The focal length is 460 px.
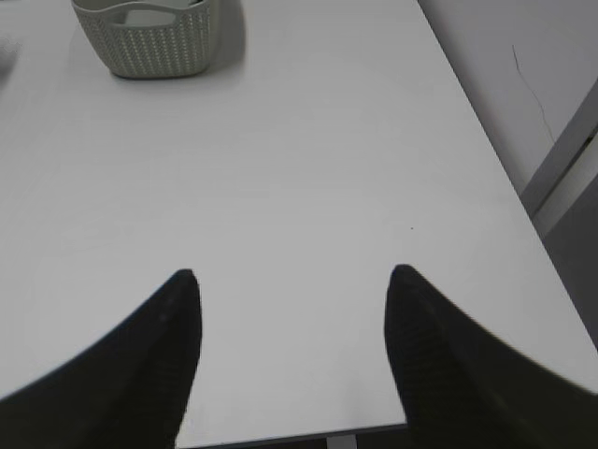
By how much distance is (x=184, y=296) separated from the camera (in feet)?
0.336

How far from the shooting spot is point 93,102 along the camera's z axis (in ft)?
1.651

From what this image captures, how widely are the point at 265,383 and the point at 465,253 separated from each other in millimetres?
198

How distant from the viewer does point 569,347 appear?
1.134ft

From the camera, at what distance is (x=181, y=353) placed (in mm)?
101

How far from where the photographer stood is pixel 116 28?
18.48 inches

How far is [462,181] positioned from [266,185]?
18.9 cm

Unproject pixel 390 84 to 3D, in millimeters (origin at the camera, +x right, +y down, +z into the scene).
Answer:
(103, -142, 532)

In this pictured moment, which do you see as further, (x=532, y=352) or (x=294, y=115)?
(x=294, y=115)

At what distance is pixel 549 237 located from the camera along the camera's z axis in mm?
430

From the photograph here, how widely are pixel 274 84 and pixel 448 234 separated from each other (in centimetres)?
26.2

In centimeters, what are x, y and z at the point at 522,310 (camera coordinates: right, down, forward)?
(17.4, 8.1, 36.3)

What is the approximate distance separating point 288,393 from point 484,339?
26.2cm

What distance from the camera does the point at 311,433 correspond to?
30.6 centimetres

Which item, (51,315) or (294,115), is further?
(294,115)

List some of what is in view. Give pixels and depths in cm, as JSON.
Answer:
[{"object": "grey wall", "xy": [523, 65], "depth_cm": 45.7}]

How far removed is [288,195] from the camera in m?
0.427

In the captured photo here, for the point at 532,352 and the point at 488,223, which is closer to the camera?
the point at 532,352
